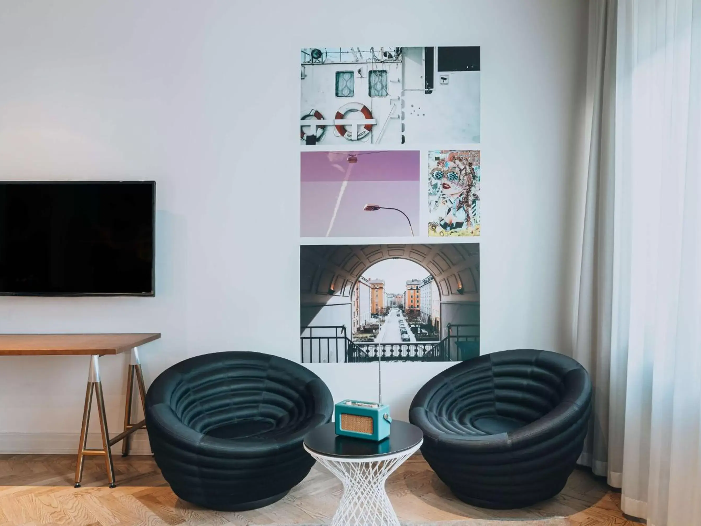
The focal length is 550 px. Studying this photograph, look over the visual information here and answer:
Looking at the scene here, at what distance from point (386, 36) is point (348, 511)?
296 centimetres

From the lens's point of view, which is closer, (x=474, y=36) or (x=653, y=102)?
(x=653, y=102)

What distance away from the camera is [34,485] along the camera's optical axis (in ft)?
10.4

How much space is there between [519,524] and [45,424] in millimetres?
3109

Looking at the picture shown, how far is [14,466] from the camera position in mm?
3470

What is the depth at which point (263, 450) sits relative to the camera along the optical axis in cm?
270

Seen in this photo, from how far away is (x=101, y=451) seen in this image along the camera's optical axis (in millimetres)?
3178

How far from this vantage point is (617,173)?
10.3ft

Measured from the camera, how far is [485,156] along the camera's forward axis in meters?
3.73

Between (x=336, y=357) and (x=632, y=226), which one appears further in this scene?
(x=336, y=357)

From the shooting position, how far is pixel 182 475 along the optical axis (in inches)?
107

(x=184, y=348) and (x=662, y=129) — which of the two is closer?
(x=662, y=129)

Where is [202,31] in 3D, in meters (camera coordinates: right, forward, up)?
(-1.01, 3.72, 1.58)

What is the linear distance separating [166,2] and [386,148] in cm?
180

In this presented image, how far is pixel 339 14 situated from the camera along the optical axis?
3.73m

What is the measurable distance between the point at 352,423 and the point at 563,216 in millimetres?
2208

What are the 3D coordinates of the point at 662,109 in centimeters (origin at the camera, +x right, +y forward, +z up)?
(156, 275, 76)

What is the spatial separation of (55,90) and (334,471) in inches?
125

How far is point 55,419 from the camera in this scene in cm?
373

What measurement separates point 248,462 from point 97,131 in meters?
2.47

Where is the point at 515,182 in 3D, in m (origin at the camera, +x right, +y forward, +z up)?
(1.12, 3.73, 0.54)
